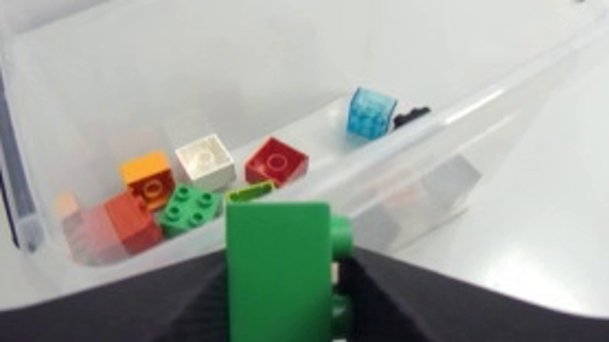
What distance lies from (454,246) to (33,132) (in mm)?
269

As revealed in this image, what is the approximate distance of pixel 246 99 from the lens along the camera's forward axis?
344 millimetres

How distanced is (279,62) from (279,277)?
0.888 ft

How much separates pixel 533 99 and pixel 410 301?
0.15 meters

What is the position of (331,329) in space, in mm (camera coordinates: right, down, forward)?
(5, 29, 88)

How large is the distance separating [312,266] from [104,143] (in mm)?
249

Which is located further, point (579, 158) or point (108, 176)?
point (579, 158)

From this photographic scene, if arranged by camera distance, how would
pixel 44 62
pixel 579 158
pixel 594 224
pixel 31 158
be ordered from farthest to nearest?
pixel 579 158 > pixel 594 224 > pixel 44 62 > pixel 31 158

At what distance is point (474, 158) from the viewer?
0.795ft

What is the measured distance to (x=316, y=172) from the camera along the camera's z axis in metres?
0.14

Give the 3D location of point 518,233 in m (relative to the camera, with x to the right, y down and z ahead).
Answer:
(0.155, 0.048, 0.336)

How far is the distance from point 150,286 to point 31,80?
19.6cm

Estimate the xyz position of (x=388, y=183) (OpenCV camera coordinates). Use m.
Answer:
(0.026, 0.004, 0.154)

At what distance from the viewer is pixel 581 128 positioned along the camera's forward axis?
0.40 m

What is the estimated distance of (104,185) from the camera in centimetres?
31.0

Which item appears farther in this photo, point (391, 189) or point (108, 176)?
point (108, 176)

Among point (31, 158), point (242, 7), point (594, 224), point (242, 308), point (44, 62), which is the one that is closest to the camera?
point (242, 308)

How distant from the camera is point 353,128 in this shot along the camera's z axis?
0.37 m

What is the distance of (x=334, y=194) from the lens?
0.463ft

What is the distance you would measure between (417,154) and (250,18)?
184 mm

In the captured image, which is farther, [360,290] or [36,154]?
[36,154]

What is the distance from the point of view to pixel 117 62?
0.871ft

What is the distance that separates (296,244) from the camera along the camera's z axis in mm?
86
